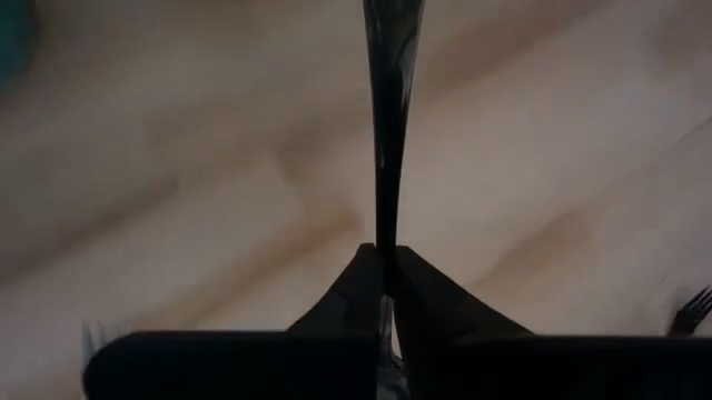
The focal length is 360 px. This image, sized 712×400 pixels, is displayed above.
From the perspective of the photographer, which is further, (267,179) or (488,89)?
(488,89)

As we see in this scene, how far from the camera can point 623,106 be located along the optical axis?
0.260 m

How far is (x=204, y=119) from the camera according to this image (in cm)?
19.1

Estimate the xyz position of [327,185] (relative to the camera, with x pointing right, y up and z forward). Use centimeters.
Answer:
(-1.8, 1.0, 20.9)

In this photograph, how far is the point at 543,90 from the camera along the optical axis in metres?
0.242

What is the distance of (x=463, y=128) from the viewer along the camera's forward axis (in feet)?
0.750

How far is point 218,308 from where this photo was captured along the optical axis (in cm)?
19.7

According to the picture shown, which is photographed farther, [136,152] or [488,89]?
[488,89]

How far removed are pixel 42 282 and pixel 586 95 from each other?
34.6cm

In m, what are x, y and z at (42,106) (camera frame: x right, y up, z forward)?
(-0.153, 0.047, 0.173)

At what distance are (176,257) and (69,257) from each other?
0.049 meters

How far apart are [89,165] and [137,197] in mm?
27

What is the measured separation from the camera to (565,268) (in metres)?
0.252

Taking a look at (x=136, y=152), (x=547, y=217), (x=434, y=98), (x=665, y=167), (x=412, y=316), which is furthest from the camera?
(x=665, y=167)

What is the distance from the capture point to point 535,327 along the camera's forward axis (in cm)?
24.9

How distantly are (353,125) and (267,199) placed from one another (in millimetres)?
65

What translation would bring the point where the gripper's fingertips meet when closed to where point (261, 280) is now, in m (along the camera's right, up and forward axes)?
(-0.064, -0.024, 0.093)

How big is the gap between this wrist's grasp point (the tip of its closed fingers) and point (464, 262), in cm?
13.8

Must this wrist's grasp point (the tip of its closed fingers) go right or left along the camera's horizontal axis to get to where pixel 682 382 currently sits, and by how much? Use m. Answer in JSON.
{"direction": "right", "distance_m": 0.023}

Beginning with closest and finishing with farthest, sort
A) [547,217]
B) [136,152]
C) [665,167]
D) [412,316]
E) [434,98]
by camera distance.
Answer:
[412,316] → [136,152] → [434,98] → [547,217] → [665,167]

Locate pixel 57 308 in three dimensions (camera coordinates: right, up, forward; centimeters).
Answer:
(-15.0, -5.3, 17.8)

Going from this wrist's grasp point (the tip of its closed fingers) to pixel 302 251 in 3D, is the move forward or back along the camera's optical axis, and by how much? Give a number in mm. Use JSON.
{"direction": "forward", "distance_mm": 97}

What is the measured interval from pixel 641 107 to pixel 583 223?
0.100m

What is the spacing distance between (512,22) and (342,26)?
0.377 ft

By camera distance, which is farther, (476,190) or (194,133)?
(476,190)

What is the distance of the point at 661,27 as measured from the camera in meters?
0.267

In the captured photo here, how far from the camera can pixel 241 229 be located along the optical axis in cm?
19.8
